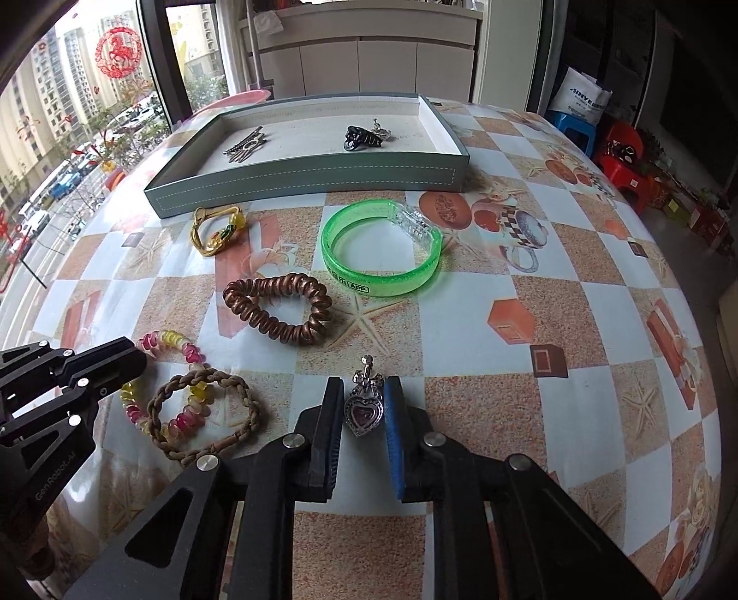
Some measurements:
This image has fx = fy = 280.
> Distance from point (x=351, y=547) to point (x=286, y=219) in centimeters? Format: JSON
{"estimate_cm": 20.8}
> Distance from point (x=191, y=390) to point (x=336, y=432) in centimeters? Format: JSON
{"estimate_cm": 9.0}
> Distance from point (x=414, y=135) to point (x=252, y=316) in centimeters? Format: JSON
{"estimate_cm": 27.2}
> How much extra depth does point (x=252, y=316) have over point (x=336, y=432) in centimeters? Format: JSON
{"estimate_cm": 4.5}
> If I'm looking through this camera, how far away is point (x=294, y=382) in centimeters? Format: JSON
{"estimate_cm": 13.3}
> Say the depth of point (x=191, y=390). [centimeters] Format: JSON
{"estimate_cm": 12.6}
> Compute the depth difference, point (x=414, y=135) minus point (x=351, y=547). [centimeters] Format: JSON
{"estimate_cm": 18.0}
